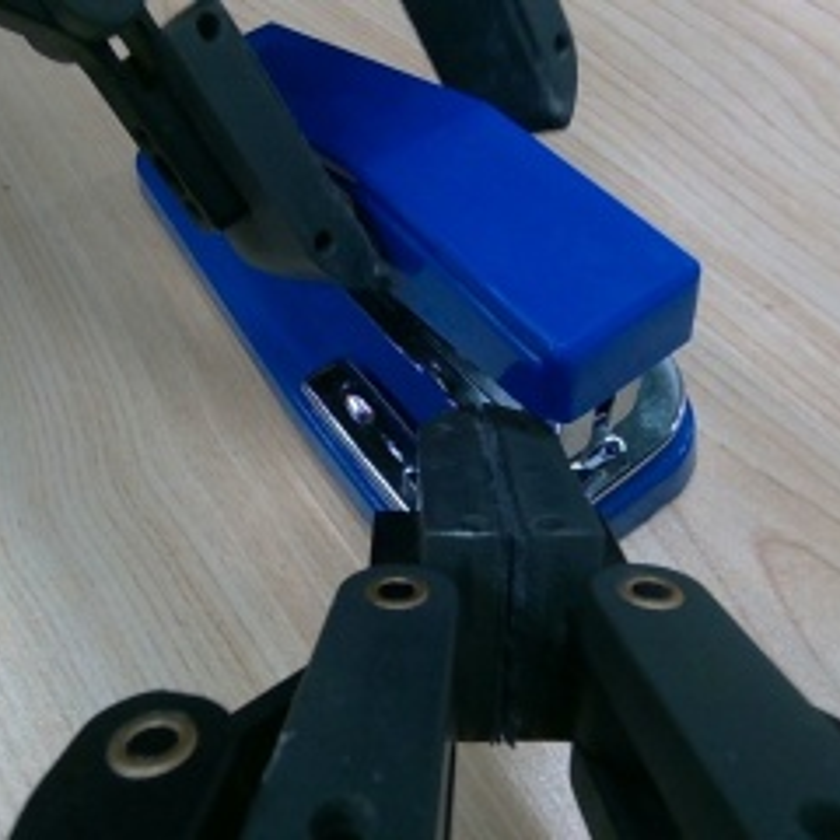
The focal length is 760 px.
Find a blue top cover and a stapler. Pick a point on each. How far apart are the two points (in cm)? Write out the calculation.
Blue top cover: pixel (544, 278), depth ≈ 8.8 cm
Stapler: pixel (341, 173), depth ≈ 10.3 cm
Offset in the image plane ≈ 3.0 cm
Depth offset = 10.3 − 8.8 = 1.5 cm
Total distance = √(offset in the image plane² + depth offset²) = √(3.0² + 1.5²) = 3.4 cm
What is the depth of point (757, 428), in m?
0.138
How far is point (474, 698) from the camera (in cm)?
6.8
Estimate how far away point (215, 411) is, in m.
0.147
